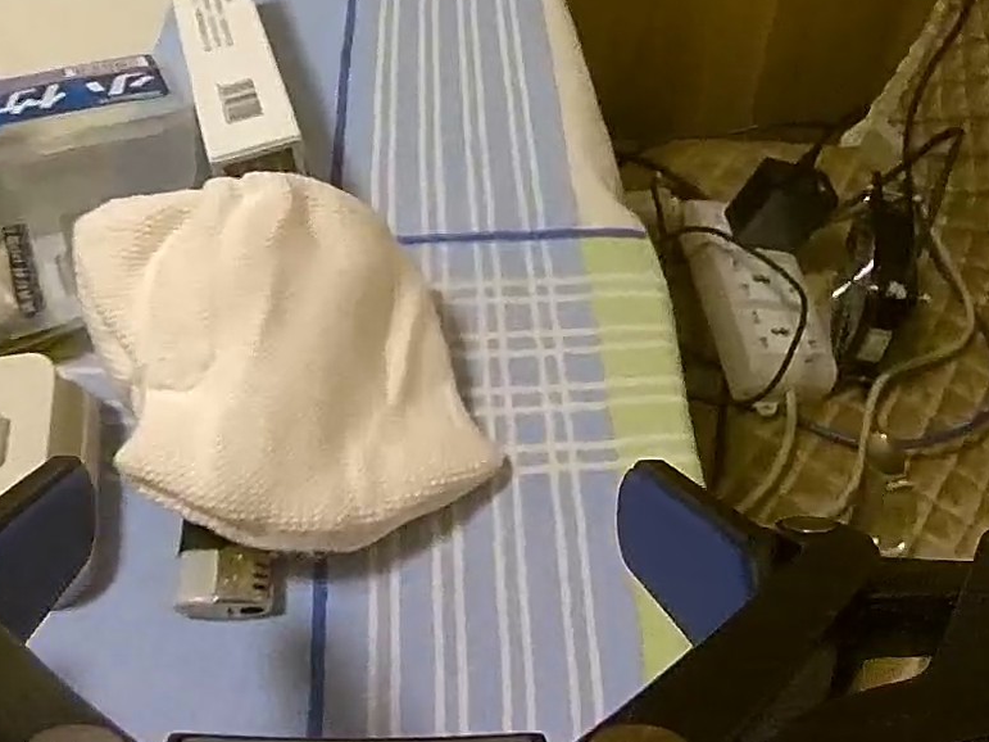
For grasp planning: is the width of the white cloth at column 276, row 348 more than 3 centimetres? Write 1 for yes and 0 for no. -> 1
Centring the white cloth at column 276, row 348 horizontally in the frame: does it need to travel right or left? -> Right.
